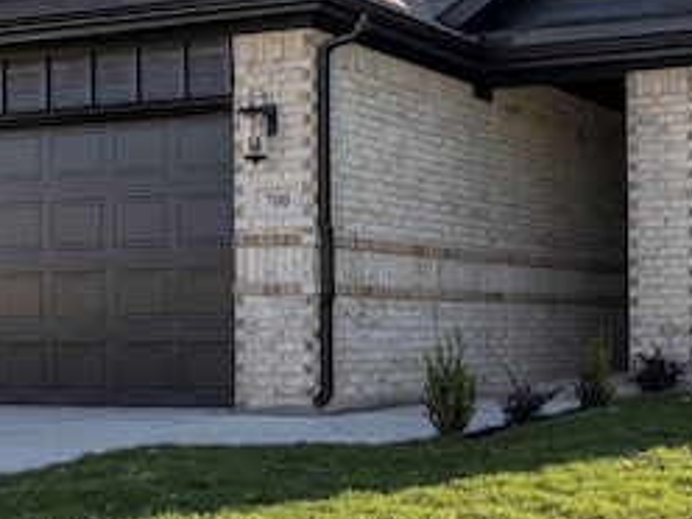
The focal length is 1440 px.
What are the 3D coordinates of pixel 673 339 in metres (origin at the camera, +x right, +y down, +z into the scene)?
(3.23, 0.78, 14.11)

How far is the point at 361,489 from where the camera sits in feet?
27.6

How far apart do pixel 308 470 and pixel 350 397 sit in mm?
4129

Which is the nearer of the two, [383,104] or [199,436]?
[199,436]

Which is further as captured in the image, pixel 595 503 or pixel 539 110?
pixel 539 110

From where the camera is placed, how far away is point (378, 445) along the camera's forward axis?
10.3 metres

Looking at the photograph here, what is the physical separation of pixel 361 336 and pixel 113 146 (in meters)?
3.16

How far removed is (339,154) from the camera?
43.5 ft

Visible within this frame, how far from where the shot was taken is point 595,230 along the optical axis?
61.9 ft

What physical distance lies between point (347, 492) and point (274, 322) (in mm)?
4855

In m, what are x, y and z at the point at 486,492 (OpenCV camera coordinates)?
(0.79, 1.30, 8.13)

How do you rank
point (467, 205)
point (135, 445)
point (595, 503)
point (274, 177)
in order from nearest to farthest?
point (595, 503)
point (135, 445)
point (274, 177)
point (467, 205)

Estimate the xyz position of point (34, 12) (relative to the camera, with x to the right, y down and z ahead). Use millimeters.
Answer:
(-2964, -2363, 13891)

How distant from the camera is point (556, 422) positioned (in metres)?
11.1

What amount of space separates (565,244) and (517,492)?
10.1 metres

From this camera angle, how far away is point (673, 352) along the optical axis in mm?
14093

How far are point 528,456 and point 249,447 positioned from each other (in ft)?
6.80

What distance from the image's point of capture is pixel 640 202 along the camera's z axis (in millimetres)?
14328

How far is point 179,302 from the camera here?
46.1 ft

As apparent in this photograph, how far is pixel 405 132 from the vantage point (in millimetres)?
14379

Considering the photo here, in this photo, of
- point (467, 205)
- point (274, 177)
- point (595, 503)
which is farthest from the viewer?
point (467, 205)

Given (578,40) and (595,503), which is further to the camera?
(578,40)

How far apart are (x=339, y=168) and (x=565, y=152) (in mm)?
5438
